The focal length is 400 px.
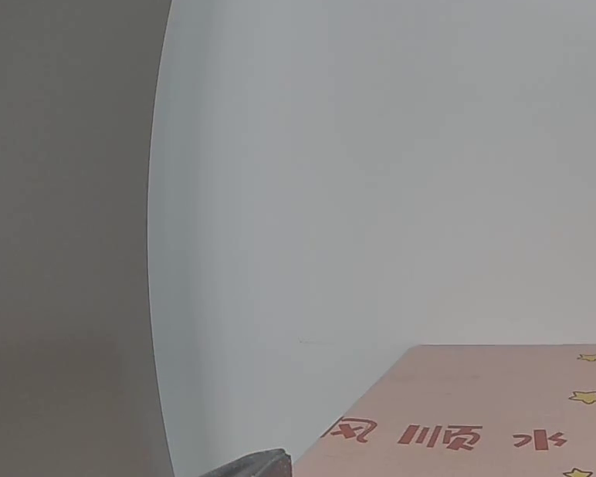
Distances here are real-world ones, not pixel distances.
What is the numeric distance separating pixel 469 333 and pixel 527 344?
3.60 inches

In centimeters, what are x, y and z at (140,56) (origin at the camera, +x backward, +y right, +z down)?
(-57.8, -23.8, -25.2)

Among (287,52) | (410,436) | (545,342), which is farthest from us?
(287,52)

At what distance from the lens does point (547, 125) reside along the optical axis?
1.683 feet

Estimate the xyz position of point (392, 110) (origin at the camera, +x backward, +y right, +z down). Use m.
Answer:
(-0.622, 0.141, -0.207)

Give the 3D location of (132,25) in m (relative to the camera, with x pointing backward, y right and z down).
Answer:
(-0.560, -0.251, -0.290)

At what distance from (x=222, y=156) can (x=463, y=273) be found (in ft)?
1.551

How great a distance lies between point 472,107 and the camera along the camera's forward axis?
0.567 meters

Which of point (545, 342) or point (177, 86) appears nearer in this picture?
point (545, 342)

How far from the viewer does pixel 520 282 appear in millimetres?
522

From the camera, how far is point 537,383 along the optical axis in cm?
36.5

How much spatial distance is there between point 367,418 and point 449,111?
1.540 ft

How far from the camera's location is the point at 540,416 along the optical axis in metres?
0.283

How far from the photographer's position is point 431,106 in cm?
59.5

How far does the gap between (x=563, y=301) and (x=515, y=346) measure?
101 millimetres

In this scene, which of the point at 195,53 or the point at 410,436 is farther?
the point at 195,53

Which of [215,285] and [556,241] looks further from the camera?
[215,285]

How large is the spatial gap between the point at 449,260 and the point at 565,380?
10.28 inches

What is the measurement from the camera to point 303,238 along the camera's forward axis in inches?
26.91

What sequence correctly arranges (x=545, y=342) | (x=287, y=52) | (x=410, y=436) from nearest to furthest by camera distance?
(x=410, y=436) < (x=545, y=342) < (x=287, y=52)

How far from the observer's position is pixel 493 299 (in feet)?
1.769

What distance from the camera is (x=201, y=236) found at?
77.7 centimetres

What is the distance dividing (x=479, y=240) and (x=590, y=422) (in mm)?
344
